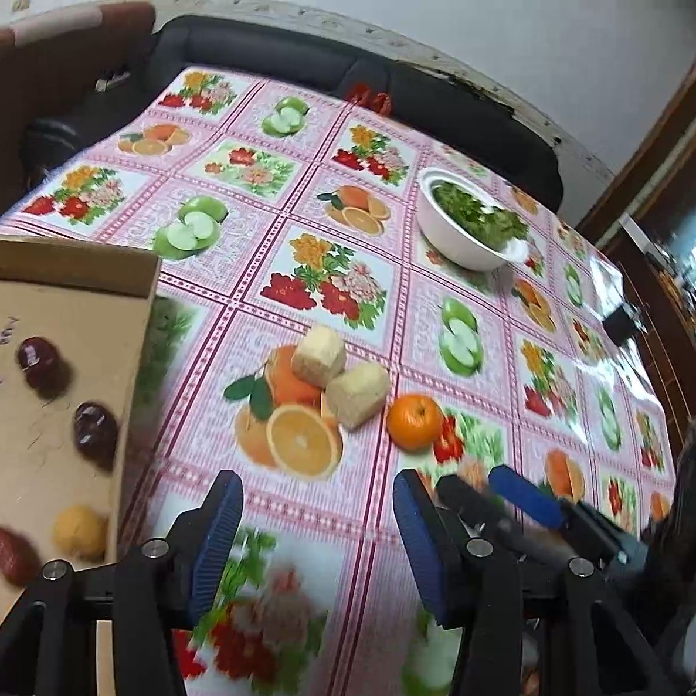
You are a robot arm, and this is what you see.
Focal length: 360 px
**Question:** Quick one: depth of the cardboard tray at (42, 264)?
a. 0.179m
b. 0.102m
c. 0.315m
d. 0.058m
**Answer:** a

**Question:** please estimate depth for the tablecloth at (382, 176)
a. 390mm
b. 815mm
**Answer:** a

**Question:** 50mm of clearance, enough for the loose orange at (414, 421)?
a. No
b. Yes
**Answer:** b

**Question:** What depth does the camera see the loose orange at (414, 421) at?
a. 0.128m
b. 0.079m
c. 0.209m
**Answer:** c

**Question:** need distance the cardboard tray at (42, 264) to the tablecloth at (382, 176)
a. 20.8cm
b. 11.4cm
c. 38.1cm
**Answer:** c

